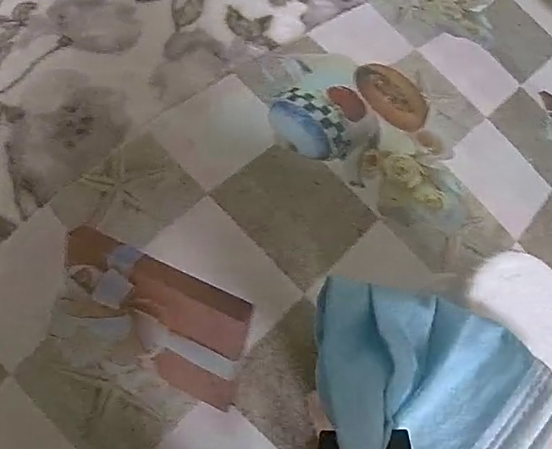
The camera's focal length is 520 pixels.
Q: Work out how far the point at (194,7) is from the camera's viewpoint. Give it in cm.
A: 30.2 cm
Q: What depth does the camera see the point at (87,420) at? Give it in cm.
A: 19.6 cm
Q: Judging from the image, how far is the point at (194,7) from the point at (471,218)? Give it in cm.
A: 21.2 cm
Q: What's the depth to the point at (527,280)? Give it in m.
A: 0.153 m
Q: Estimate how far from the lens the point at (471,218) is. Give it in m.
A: 0.288 m
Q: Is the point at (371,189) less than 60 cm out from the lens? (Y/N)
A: Y
